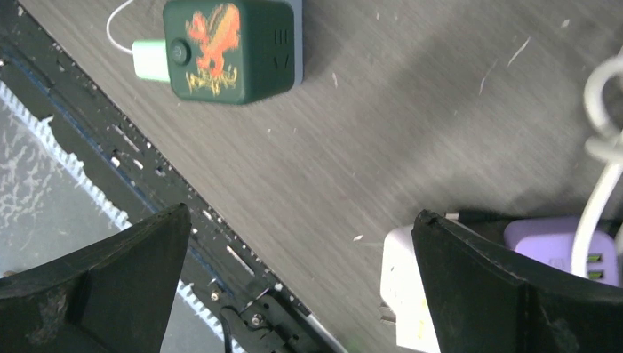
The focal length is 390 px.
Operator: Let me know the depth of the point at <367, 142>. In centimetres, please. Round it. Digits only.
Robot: 28
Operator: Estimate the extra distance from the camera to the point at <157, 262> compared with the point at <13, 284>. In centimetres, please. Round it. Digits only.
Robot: 5
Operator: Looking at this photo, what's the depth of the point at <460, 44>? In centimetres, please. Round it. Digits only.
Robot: 23
